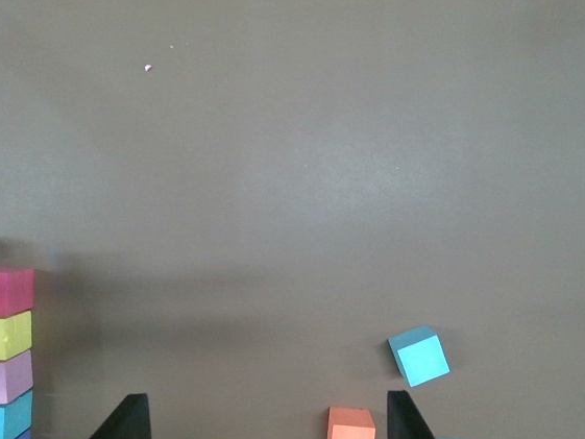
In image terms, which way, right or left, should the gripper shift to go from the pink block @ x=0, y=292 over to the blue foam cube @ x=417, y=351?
right
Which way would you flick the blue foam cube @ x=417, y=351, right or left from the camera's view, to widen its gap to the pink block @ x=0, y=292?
right
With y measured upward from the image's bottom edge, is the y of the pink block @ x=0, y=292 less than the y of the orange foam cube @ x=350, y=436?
no
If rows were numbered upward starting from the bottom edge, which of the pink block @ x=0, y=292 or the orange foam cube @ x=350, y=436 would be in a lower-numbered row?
the orange foam cube
